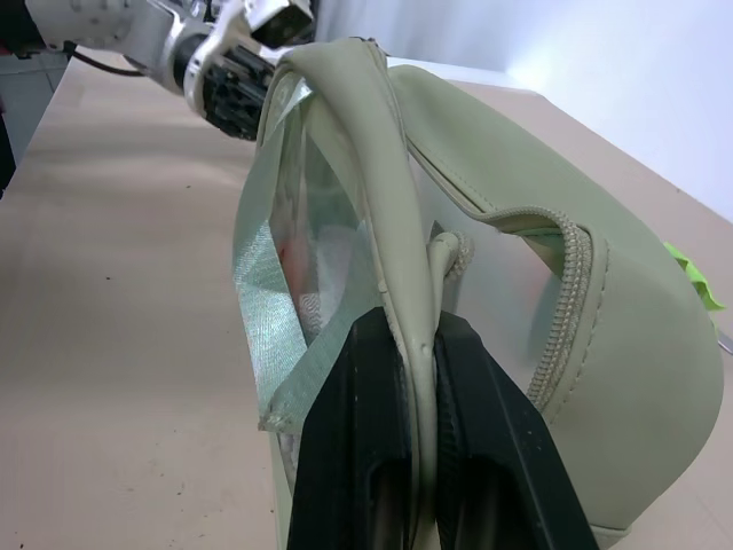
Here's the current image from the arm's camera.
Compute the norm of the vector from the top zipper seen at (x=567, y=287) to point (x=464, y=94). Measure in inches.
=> 3.6 inches.
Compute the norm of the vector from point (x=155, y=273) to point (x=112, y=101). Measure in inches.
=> 10.7 inches.
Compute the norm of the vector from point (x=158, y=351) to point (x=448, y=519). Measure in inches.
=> 8.6 inches.
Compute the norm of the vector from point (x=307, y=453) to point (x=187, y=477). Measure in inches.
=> 6.7 inches.
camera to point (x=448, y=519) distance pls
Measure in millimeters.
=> 63 millimeters.
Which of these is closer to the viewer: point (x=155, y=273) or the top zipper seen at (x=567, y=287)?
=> The top zipper seen at (x=567, y=287).
